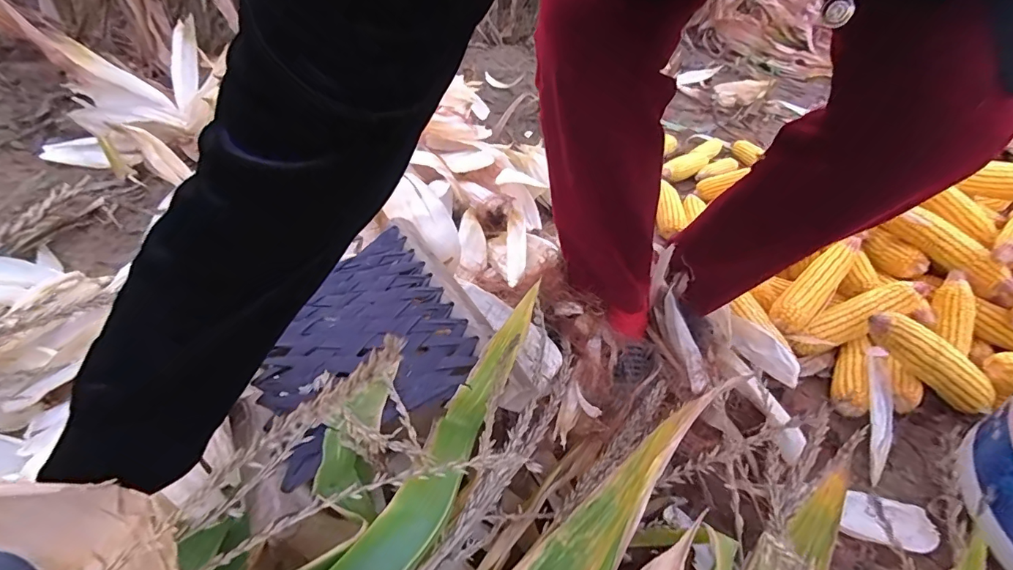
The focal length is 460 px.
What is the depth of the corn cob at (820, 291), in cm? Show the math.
Edges: (776, 326), (861, 241)
Actual size ≈ 18.2 cm
Size in pixels = √((861 - 776)² + (326 - 241)²) = 120 px
Depth = focal length × actual size / size in pixels = 460 × 18.2 / 120 = 69.8 cm
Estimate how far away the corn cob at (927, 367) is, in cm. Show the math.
Edges: (875, 314), (992, 408)
Actual size ≈ 20.1 cm
Size in pixels = √((992 - 875)² + (408 - 314)²) = 150 px
Depth = focal length × actual size / size in pixels = 460 × 20.1 / 150 = 61.6 cm
